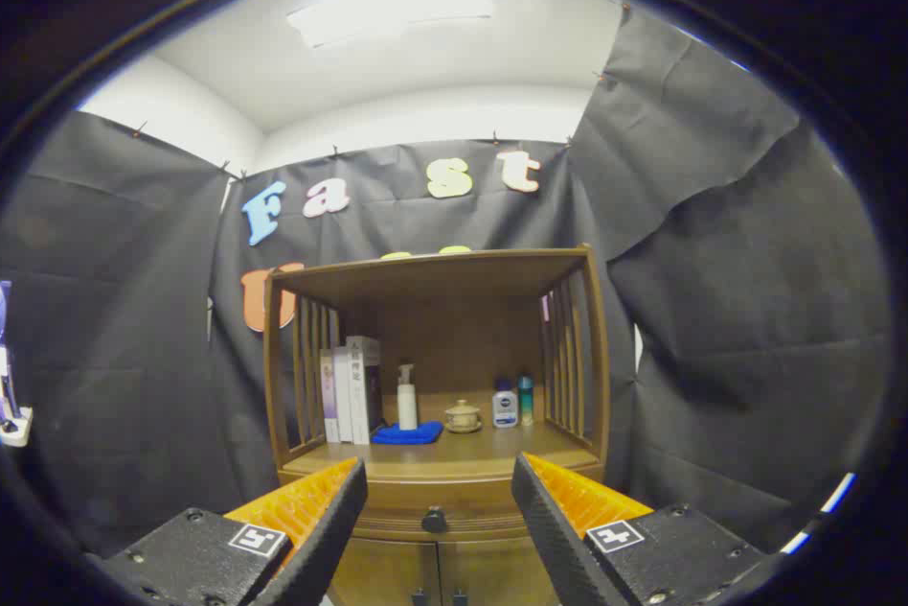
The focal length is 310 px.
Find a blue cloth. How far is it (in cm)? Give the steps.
Position in the image: (390, 435)
Edge pixels: (372, 436), (440, 431)
Span in the image = √((440 − 372)² + (436 − 431)²) = 68 px
Real span ≈ 15.2 cm
Distance from the camera = focal length × real span ÷ span in the image = 310 × 15.2 ÷ 68 = 69.3 cm
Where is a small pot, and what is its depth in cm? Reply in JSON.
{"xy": [463, 413], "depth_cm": 70.0}
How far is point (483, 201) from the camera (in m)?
1.159
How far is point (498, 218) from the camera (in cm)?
112.2
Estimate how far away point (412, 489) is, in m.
0.414
